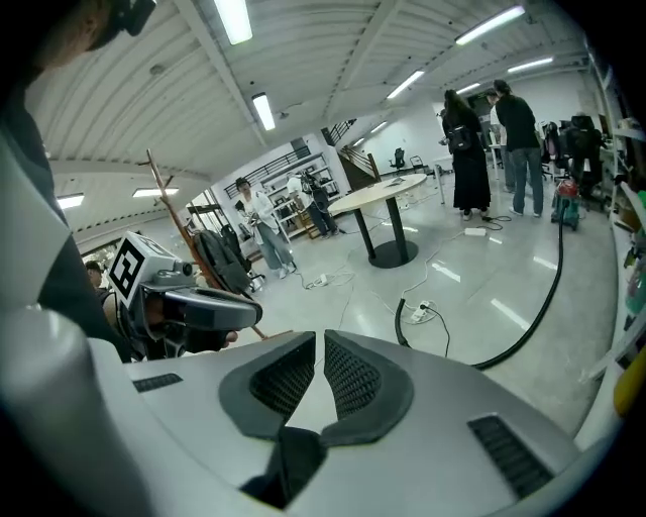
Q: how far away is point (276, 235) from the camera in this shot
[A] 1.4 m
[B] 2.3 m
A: [B]
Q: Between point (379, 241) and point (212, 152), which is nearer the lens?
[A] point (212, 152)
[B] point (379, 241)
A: [B]
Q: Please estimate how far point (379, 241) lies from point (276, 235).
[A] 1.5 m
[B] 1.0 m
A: [A]
